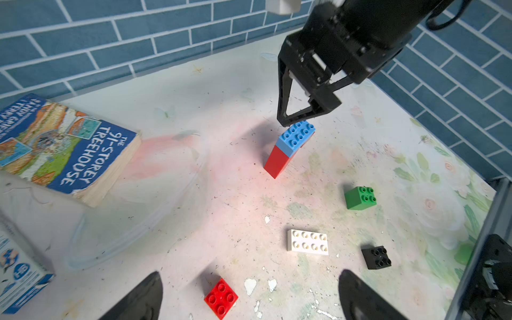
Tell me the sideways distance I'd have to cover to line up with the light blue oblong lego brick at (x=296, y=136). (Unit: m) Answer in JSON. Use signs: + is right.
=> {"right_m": 0.072}
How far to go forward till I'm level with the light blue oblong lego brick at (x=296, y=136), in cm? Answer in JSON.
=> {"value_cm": 21.3}
